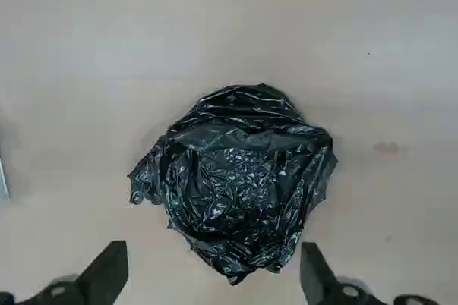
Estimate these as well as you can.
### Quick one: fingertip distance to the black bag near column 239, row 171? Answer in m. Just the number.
0.447

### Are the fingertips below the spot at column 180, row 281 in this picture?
no

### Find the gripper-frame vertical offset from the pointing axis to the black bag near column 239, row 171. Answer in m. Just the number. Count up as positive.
-0.047

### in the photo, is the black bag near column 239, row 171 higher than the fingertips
yes

